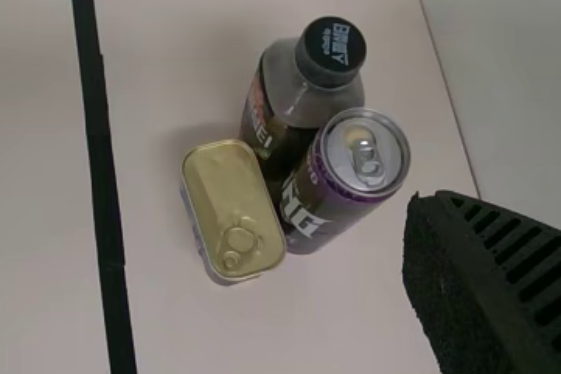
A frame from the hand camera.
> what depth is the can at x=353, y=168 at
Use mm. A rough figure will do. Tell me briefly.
Roughly 348mm.
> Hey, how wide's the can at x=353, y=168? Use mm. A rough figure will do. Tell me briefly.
Close to 51mm.
